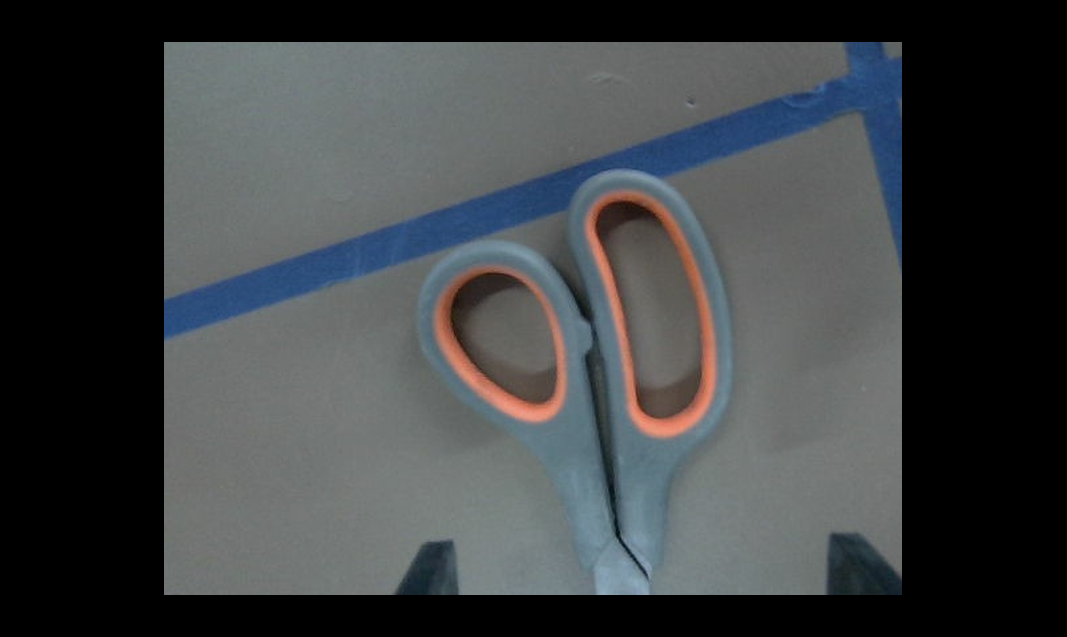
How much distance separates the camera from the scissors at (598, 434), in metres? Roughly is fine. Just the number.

0.17

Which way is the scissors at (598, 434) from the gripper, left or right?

left

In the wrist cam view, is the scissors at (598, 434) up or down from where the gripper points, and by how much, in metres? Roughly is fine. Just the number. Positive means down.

-0.03

